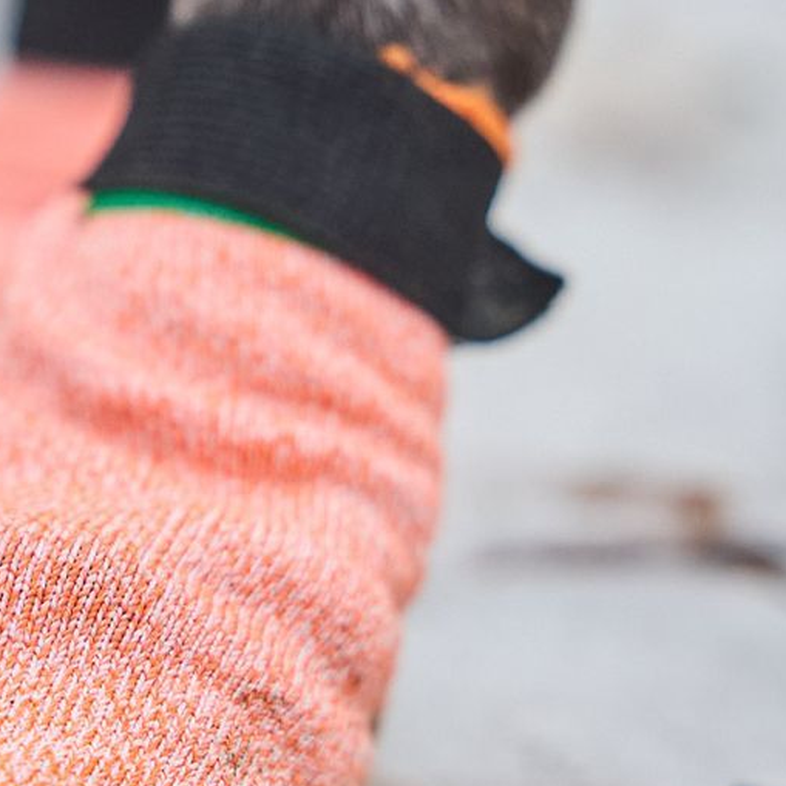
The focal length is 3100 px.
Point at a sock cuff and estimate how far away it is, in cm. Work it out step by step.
Pixel: (328, 166)
Endpoints: (138, 68), (559, 281)
Size in pixels = √((559 − 138)² + (281 − 68)²) = 472 px
Real size ≈ 5.4 cm
Depth = focal length × real size / size in pixels = 3100 × 5.4 / 472 = 35.5 cm
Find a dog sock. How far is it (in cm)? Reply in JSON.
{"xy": [138, 536], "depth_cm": 32.9}
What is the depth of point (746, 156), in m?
0.71
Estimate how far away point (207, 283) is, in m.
0.35
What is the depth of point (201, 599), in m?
0.33
